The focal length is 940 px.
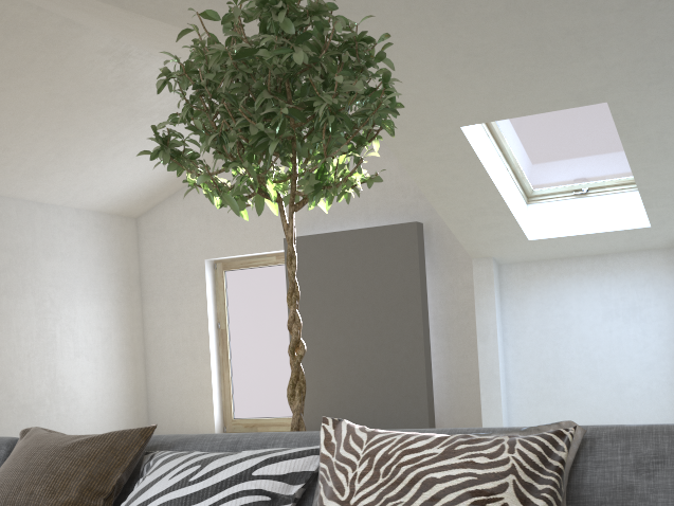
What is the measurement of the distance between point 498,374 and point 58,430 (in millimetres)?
4921

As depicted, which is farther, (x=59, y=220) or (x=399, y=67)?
(x=59, y=220)

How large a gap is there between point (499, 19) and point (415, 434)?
4445 mm

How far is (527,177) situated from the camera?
8.19 metres

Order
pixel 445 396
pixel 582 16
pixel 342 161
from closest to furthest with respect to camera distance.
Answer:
pixel 342 161 → pixel 582 16 → pixel 445 396

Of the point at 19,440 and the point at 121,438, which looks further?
the point at 19,440

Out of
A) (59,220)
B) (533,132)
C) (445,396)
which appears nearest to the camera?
(533,132)

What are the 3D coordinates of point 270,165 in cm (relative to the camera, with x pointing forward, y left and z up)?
(274, 19, 25)

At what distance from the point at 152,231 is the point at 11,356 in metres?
2.67

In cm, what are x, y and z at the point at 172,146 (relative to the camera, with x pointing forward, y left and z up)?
(284, 49, 31)

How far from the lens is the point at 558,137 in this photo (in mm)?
7597

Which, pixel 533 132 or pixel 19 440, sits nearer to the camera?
pixel 19 440

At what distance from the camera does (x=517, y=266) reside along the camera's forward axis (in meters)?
8.82

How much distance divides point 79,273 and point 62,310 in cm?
53

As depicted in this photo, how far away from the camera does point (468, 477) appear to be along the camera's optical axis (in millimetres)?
1725

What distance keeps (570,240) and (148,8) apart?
416 centimetres

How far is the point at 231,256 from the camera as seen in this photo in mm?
11289

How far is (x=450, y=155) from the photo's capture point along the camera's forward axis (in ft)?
23.9

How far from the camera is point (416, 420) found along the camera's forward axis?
9.72 metres

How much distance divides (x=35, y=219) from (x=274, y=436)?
8.62 metres

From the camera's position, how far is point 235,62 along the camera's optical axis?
2639mm

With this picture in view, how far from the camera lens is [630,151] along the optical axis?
22.9 ft

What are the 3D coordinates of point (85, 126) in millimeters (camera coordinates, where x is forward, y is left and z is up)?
(9366, 2452, 1218)
